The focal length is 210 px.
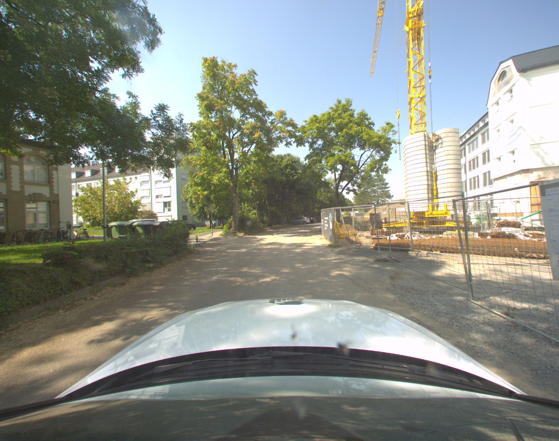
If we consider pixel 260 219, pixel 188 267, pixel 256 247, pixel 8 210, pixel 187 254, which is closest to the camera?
pixel 188 267

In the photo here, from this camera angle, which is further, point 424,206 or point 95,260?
point 424,206

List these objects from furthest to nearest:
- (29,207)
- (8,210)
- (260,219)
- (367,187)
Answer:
(367,187) > (260,219) > (29,207) > (8,210)

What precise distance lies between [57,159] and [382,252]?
1136 cm

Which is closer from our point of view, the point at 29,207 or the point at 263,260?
the point at 263,260

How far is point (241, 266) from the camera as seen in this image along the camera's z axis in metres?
6.61

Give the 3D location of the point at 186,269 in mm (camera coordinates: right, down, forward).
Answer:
(-2917, 1488, 6274)

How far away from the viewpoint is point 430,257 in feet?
24.6

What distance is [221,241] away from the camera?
1392 cm

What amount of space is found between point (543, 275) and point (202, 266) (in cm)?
921

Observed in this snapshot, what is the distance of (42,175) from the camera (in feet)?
54.8

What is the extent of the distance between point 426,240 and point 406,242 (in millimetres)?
1574

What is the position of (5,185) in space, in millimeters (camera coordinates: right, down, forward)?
(-19633, -2368, 14756)

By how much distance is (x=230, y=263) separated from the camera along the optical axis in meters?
7.11

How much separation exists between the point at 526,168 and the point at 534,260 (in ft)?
88.3

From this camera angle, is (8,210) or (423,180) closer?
(423,180)

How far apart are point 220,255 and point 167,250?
2077 millimetres

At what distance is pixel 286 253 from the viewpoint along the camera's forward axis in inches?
347

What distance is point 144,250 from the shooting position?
6195mm

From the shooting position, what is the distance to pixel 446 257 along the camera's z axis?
7.39 m

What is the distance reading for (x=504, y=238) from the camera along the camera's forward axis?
8.99 metres

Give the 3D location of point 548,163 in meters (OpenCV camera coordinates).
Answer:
(29.45, -6.17, 23.22)

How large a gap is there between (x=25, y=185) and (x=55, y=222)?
3130mm
